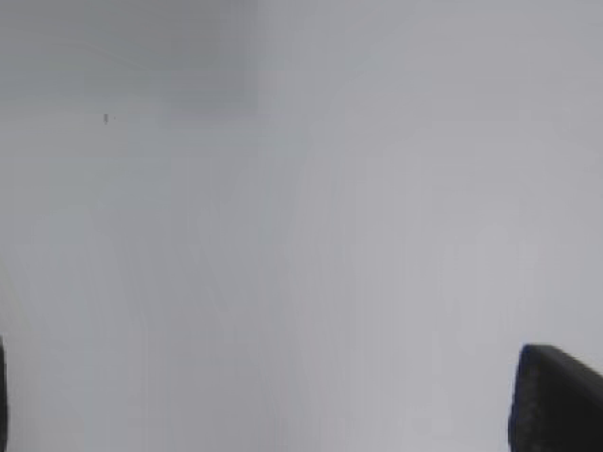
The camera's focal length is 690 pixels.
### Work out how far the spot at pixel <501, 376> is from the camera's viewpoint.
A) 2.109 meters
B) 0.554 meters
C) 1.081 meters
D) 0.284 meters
D

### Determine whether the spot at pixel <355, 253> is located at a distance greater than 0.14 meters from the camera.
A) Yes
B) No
A

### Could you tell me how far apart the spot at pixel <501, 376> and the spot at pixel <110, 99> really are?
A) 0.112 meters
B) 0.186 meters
B

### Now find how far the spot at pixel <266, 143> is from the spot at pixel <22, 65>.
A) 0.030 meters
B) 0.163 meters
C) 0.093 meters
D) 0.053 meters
C

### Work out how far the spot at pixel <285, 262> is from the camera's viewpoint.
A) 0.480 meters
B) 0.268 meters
B

